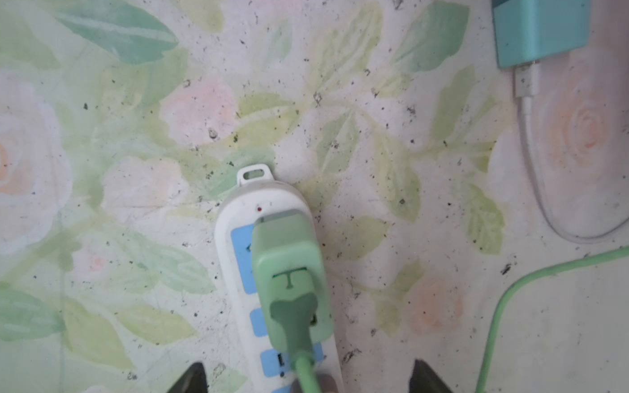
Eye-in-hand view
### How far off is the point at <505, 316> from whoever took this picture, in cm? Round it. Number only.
22

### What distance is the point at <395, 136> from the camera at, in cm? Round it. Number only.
18

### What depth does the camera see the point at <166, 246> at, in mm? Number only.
169

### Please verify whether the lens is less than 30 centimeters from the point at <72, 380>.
Yes

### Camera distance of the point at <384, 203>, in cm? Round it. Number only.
19

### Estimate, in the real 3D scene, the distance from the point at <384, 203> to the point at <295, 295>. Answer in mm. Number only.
104

